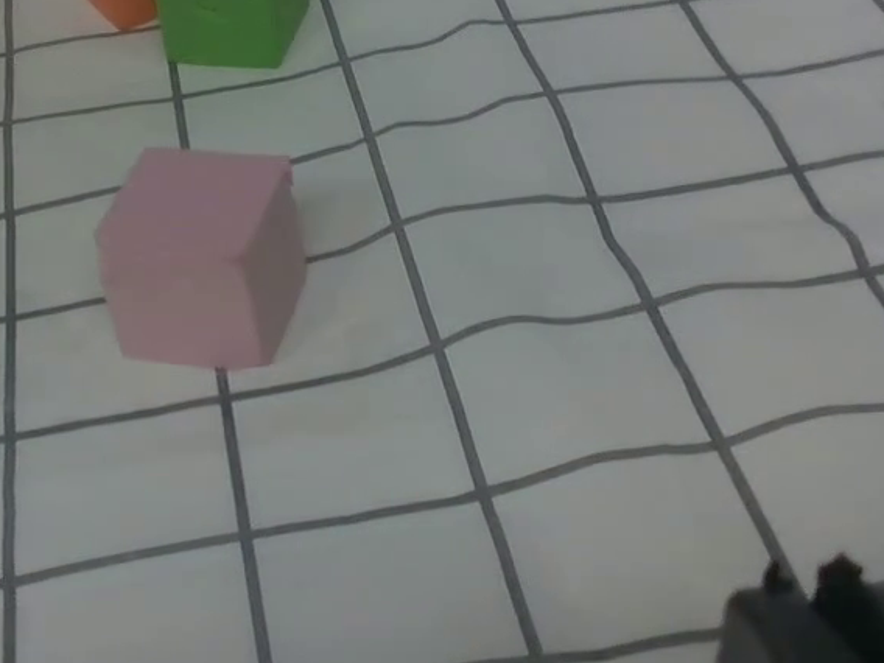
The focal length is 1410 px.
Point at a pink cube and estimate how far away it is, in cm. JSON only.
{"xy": [201, 228], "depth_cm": 30.6}
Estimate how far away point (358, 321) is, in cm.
32.1
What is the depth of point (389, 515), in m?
0.280
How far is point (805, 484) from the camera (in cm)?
27.0
